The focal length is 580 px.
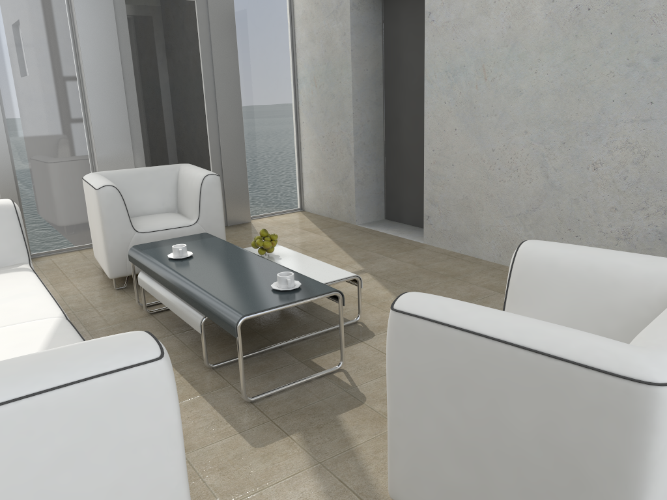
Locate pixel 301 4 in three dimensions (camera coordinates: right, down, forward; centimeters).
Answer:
(-30, -230, 543)

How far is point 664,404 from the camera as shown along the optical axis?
109 centimetres

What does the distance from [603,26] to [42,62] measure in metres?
3.95

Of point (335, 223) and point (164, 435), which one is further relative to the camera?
point (335, 223)

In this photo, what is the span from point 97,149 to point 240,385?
9.85 feet

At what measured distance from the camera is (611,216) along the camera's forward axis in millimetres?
3318

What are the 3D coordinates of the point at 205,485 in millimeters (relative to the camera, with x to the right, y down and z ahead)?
(-419, 771, 1890)

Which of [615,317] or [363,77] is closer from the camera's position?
[615,317]

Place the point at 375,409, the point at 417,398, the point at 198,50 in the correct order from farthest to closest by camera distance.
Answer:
the point at 198,50
the point at 375,409
the point at 417,398

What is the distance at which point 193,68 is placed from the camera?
5.06 metres

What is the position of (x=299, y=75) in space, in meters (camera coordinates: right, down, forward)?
(-0.34, -1.72, 5.68)

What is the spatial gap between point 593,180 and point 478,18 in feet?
4.36

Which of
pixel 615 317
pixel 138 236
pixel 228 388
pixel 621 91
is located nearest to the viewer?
pixel 615 317

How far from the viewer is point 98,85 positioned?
461 cm

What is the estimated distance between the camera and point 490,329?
132cm

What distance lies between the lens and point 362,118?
5.17m

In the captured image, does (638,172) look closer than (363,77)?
Yes

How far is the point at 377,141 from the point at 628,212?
2556 millimetres

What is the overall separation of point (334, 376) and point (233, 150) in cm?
333

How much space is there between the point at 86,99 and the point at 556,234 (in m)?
3.68

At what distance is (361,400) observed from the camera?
2.37m

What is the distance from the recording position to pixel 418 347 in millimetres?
1462

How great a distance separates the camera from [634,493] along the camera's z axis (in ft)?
3.77
